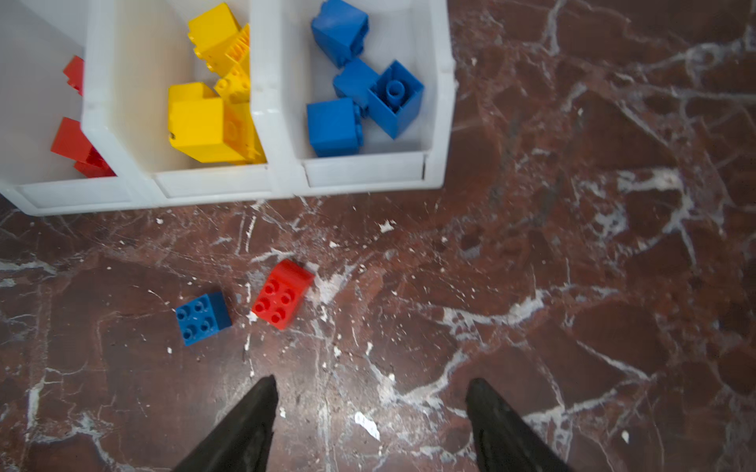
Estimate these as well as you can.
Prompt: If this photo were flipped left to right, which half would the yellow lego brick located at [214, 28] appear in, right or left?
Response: right

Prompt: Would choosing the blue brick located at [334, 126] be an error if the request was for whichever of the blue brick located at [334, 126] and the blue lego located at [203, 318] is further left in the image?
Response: yes

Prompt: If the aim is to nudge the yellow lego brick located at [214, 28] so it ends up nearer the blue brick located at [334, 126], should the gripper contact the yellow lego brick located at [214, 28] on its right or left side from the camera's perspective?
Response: left

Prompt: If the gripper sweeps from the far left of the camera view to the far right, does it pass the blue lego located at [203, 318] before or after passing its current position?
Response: before

